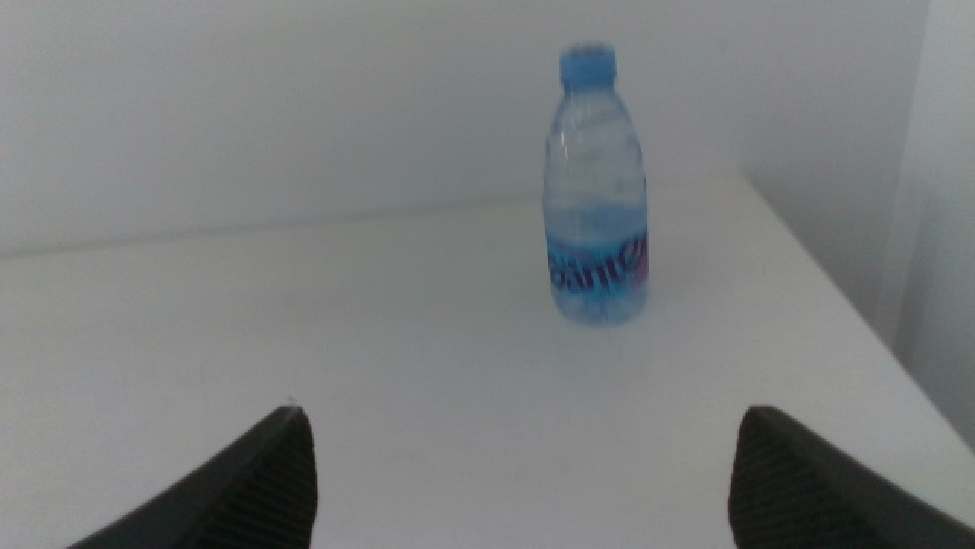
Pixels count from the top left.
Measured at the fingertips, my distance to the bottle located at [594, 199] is 11.6 in.
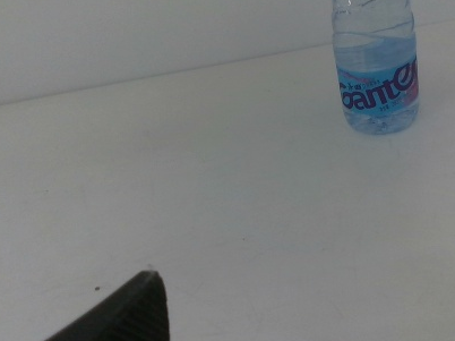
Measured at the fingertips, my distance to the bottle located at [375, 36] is 11.6 in.
